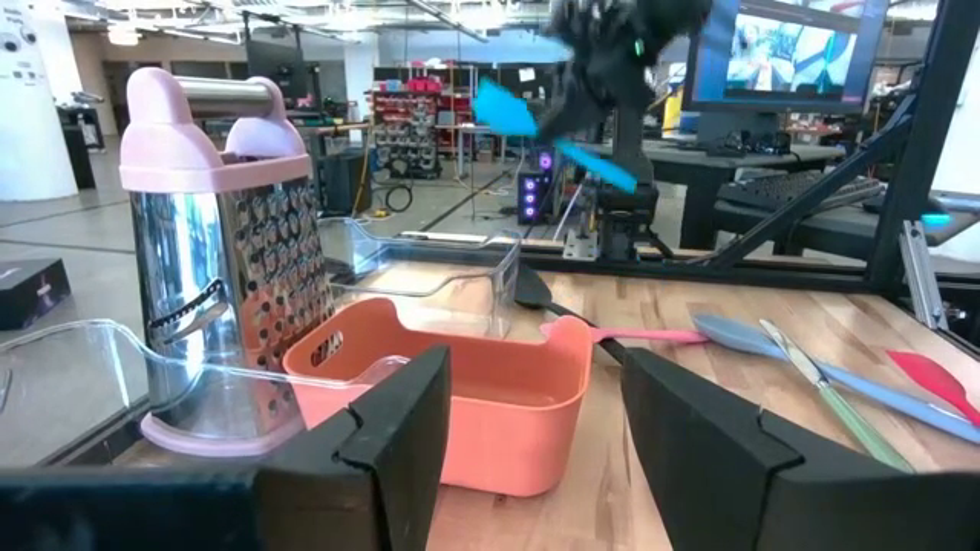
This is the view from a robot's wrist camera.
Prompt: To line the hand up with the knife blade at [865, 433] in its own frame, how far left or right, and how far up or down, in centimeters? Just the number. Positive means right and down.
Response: (24.3, 15.8)

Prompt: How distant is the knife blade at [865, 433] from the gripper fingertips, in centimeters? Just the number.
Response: 34.3

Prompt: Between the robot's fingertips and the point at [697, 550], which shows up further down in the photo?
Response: the point at [697, 550]

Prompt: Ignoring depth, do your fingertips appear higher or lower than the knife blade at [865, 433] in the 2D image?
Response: higher

